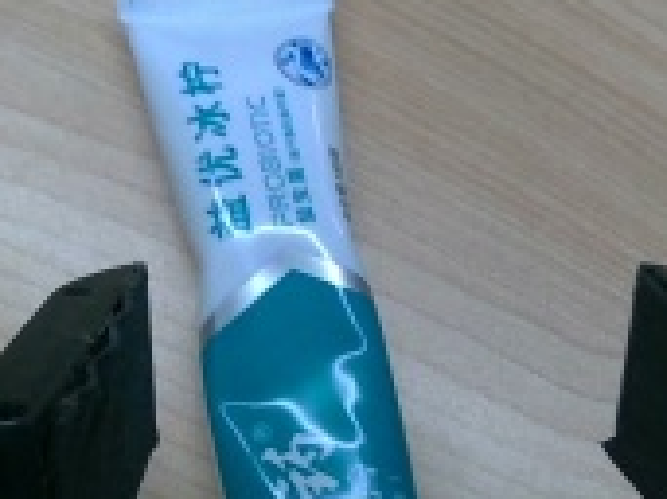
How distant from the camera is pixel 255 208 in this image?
0.526 feet

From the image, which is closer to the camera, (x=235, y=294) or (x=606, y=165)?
(x=235, y=294)

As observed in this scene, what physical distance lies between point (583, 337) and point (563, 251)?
1.9 cm

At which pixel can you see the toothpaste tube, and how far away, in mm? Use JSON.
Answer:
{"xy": [302, 387], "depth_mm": 153}

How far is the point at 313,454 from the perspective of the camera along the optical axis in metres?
0.150

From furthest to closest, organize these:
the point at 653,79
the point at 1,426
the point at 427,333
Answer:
the point at 653,79
the point at 427,333
the point at 1,426

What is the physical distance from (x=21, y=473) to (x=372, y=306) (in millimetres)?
101

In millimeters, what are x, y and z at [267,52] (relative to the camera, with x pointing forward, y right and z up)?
(173, -14, 40)

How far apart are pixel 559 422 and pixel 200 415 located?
75 mm

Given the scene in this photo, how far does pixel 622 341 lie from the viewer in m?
0.185

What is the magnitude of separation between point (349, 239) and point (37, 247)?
0.064m

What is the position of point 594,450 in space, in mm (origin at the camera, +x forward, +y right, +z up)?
(178, 55, -42)

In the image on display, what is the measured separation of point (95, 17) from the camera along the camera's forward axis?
18.6 cm

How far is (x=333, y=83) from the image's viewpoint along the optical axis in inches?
6.98

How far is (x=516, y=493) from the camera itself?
0.174 metres

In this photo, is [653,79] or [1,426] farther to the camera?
[653,79]

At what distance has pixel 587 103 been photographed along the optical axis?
198 millimetres

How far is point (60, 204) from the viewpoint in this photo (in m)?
0.175
